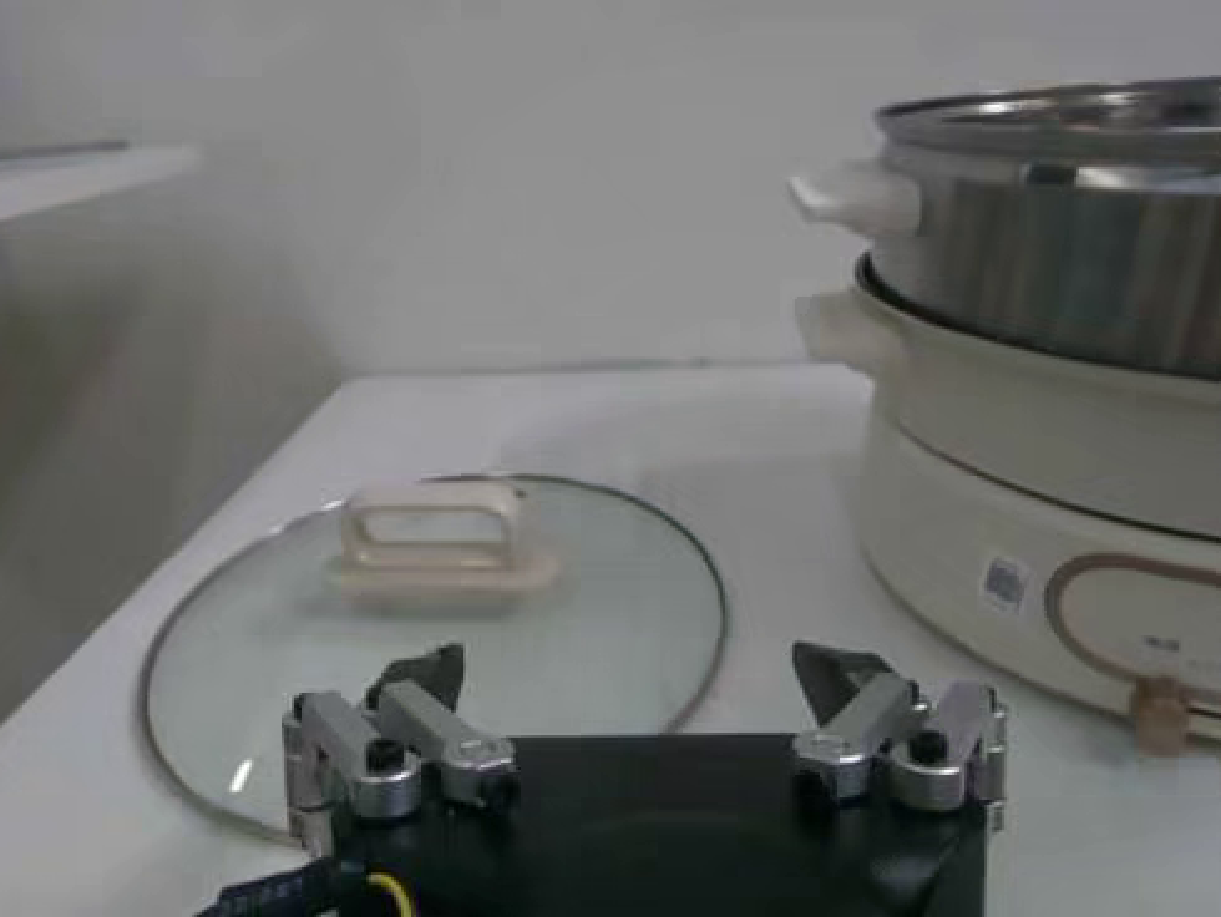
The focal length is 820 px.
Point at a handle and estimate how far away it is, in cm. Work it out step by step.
Location: (865, 198)
Edges: (793, 199), (920, 199)
Size in the image = 920 - 793 = 127 px
Real size: about 5.0 cm
Distance = focal length * real size / size in the image = 820 * 5.0 / 127 = 32.3 cm
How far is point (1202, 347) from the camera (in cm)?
25.0
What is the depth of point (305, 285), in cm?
72.7
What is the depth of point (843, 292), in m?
0.398
